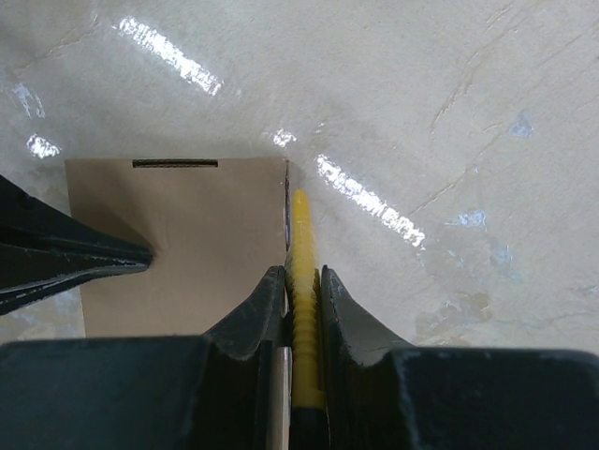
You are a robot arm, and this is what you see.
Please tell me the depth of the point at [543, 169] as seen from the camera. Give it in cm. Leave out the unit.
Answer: 26
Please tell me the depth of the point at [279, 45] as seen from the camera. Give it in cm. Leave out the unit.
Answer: 24
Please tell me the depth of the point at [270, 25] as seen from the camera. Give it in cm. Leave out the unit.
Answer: 23
